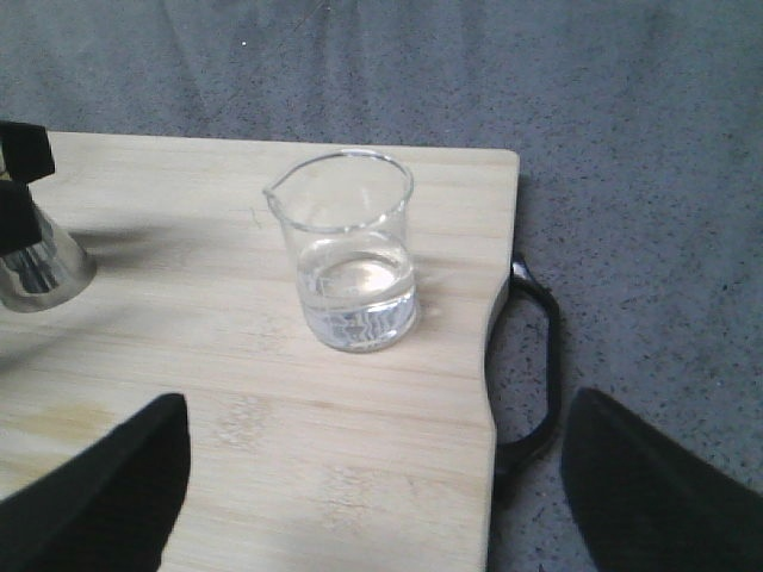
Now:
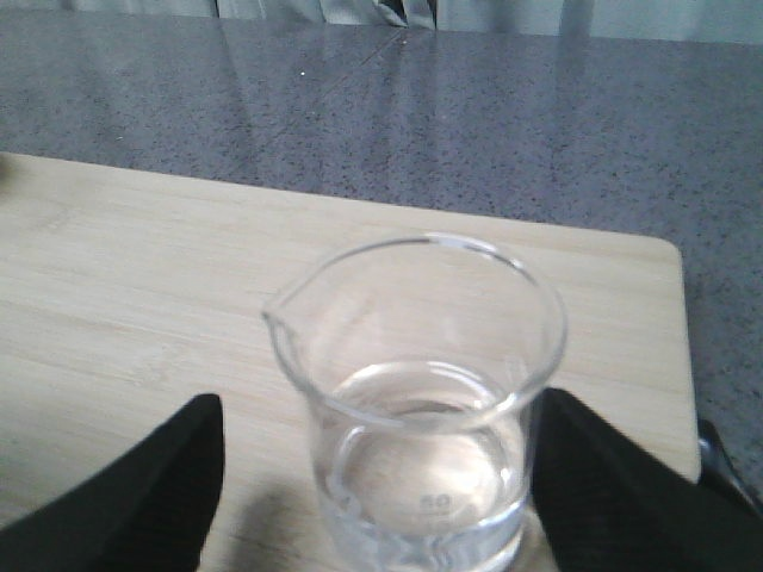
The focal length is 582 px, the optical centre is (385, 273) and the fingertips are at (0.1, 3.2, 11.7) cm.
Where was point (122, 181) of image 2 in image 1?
[116, 144]
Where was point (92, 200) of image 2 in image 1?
[97, 160]
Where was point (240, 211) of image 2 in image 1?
[214, 157]
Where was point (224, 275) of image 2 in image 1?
[211, 202]
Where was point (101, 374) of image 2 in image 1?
[143, 267]
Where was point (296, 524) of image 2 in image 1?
[291, 327]
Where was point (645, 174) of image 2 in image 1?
[513, 107]
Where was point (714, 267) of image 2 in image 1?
[550, 167]
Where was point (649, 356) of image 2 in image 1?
[488, 220]
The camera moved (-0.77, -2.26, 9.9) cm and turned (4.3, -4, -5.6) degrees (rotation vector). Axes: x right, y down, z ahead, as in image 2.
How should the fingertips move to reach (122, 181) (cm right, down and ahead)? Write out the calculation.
Match in image 1: (116, 144)
Lens distortion: small
With the camera's turn undone = (116, 144) rotated by (-4.3, 4, 5.6) degrees = (178, 170)
Shift in x = 178 - 122 = 56 px
Pixels from centre = 178 - 385 = -207 px
Depth = (focal length * move right - pixels from centre * move ahead) / shift = (582 * (-0.77) - (-207) * 9.9) / 56 = (-448.14 - (-2049.3)) / 56 = 1601.16 / 56 = 28.6 cm
Right of the camera: about -12.8 cm
Down from the camera: about -4.4 cm
Offset = (right, down, depth) - fingertips = (-12.8, -4.4, 28.6) - (0.1, 3.2, 11.7) = (-12.9, -7.6, 16.9) cm
Between the fingers? no
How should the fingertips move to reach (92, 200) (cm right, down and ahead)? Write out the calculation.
Match in image 1: (97, 160)
Lens distortion: small
With the camera's turn undone = (97, 160) rotated by (-4.3, 4, 5.6) degrees = (159, 183)
Shift in x = 159 - 92 = 67 px
Pixels from centre = 159 - 385 = -226 px
Depth = (focal length * move right - pixels from centre * move ahead) / shift = (582 * (-0.77) - (-226) * 9.9) / 67 = (-448.14 - (-2237.4)) / 67 = 1789.26 / 67 = 26.7 cm
Right of the camera = (x - centre x) * depth / focal length = (92 - 385) * 26.7 / 582 = -13.4 cm
Down from the camera = (y - centre y) * depth / focal length = (200 - 273) * 26.7 / 582 = -3.3 cm
Offset = (right, down, depth) - fingertips = (-13.4, -3.3, 26.7) - (0.1, 3.2, 11.7) = (-13.5, -6.5, 15.0) cm
Between the fingers? no
